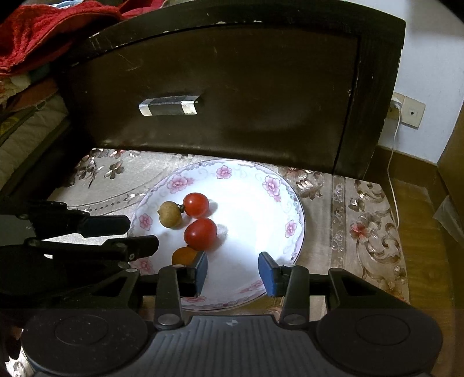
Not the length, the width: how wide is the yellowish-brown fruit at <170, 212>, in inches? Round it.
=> Probably around 1 in.
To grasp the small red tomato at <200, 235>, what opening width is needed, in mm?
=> The small red tomato at <200, 235>: about 34 mm.
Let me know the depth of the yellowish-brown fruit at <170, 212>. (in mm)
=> 224 mm or so.
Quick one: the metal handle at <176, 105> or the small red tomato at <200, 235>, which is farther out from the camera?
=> Farther: the metal handle
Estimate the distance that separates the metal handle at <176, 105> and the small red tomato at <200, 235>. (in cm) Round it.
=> About 16 cm apart.
